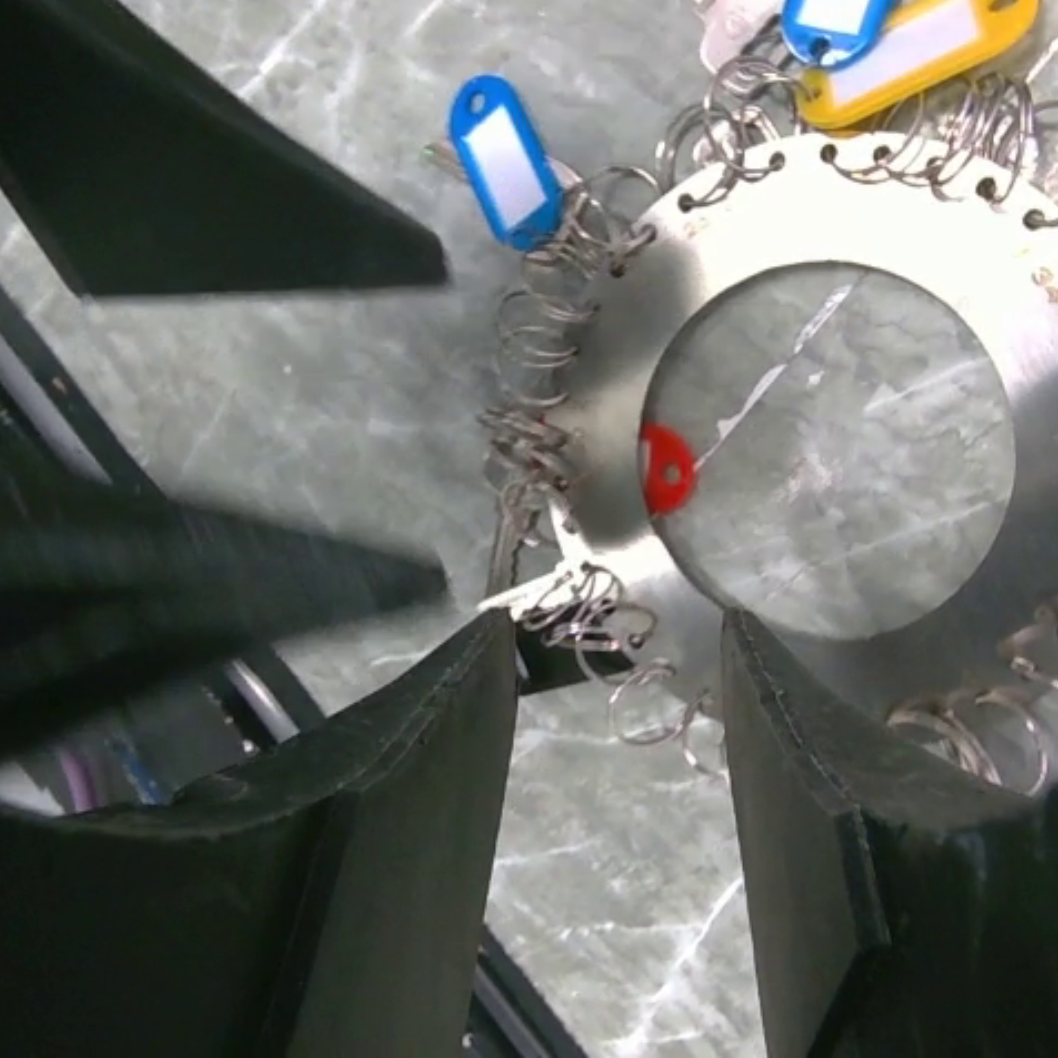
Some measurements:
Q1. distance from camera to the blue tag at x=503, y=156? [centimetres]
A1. ~22.7 centimetres

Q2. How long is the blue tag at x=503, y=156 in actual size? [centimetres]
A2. ~4.7 centimetres

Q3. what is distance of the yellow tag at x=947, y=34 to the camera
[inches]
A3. ~6.7 inches

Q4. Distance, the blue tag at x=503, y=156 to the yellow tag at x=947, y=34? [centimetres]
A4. ~11.2 centimetres

